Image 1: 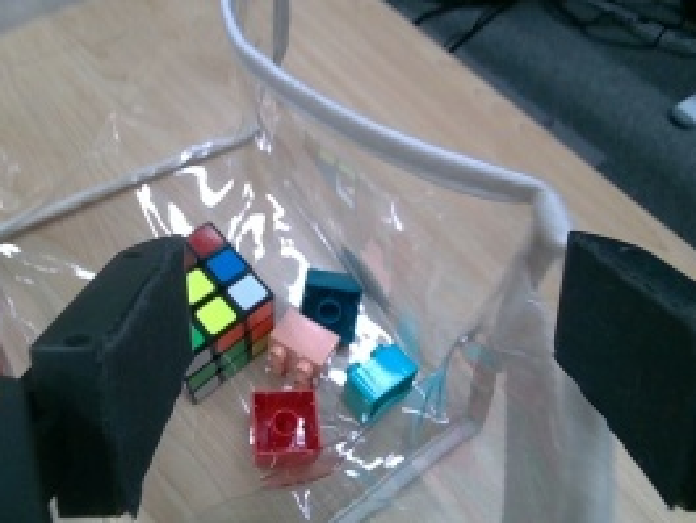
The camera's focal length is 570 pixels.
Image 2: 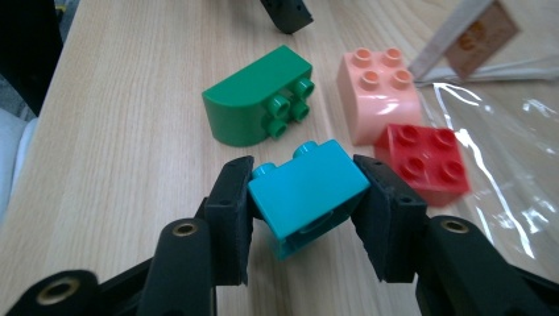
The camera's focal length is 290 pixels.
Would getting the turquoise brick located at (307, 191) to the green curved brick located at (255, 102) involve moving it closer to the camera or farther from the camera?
farther

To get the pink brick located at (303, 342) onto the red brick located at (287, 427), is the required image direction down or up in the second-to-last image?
down

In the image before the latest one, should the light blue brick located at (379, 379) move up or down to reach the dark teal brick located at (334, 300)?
up

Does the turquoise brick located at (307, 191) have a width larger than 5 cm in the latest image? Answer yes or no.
No

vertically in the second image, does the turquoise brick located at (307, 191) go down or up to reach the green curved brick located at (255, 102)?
up

